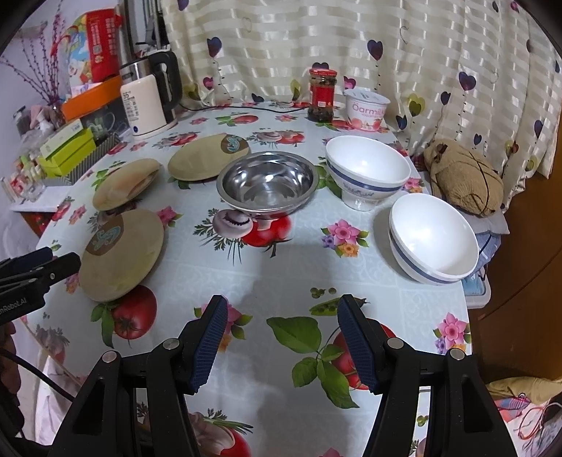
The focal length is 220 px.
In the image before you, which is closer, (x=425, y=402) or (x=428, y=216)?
(x=425, y=402)

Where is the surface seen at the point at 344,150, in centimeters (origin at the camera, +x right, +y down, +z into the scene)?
(8.4, -10.4, 27.8)

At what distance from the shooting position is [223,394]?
0.474ft

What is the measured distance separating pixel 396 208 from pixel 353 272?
81 mm

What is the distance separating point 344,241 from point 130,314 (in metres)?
0.257

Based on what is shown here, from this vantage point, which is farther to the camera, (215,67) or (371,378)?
(215,67)

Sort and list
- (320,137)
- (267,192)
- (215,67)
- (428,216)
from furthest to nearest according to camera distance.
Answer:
(215,67) > (320,137) > (267,192) > (428,216)

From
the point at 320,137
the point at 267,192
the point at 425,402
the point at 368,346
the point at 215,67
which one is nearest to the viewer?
the point at 368,346

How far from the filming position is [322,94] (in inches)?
17.46

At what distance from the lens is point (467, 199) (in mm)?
433

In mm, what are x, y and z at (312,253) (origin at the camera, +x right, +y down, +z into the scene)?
(34, 28, 241)

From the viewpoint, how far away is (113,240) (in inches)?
10.07

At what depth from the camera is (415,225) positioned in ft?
0.737

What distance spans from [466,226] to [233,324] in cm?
26.9

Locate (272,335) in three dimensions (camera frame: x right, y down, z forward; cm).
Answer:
(-0.7, 9.4, 18.2)

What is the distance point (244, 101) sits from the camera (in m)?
0.616

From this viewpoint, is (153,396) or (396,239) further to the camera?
(396,239)

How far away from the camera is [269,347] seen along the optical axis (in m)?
0.174

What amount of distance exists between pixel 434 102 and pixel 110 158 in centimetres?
90.9

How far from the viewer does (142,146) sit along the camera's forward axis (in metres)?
0.463

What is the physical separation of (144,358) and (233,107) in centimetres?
68.8

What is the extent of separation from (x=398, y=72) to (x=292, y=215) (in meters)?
0.481

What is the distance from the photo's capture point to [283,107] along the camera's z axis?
0.580 meters
